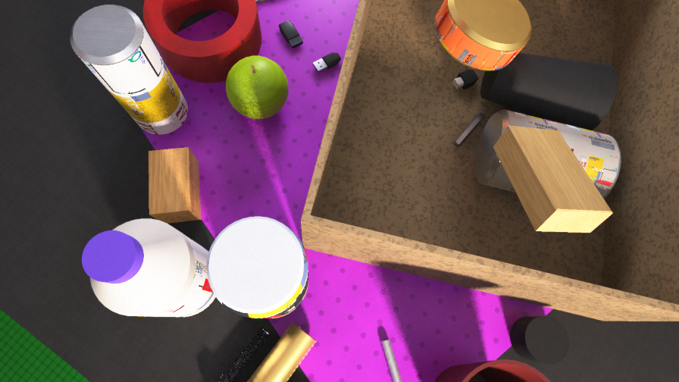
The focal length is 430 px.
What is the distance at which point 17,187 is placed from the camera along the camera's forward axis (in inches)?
16.38

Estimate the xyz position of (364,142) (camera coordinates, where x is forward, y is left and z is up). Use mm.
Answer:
(450, -26, 51)

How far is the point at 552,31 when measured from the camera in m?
0.507

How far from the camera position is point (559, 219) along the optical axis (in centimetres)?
30.5

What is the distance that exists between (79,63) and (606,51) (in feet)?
1.947

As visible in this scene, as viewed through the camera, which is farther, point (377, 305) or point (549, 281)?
point (377, 305)

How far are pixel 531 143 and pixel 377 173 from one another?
6.05 inches

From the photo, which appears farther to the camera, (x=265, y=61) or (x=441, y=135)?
(x=441, y=135)

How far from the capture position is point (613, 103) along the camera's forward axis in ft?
1.570

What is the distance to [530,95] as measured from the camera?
0.421 meters

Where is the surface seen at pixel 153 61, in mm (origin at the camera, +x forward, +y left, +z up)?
(349, 151, 105)

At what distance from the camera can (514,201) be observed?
443mm

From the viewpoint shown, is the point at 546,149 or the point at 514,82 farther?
the point at 514,82

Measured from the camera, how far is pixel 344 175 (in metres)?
0.438

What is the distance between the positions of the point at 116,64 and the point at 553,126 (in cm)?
37.0

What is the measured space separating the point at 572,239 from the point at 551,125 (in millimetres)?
125

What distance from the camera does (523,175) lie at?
329 mm
